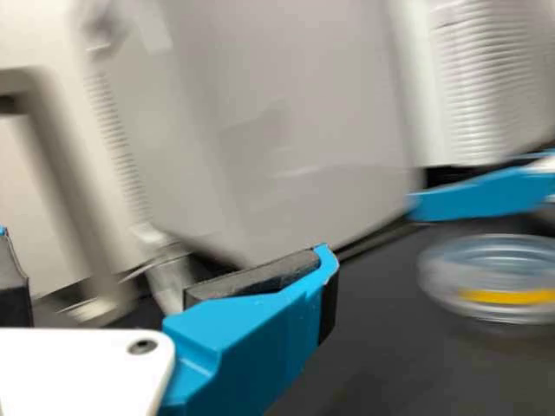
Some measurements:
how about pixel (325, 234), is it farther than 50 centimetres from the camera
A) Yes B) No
B
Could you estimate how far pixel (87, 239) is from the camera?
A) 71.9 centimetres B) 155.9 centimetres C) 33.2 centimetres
C
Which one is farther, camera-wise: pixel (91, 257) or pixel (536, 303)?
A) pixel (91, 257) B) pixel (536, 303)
A
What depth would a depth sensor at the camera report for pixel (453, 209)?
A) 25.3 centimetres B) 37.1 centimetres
B
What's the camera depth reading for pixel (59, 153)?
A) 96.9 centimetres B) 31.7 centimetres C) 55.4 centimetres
B
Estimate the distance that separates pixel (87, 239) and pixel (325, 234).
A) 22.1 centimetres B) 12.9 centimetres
A
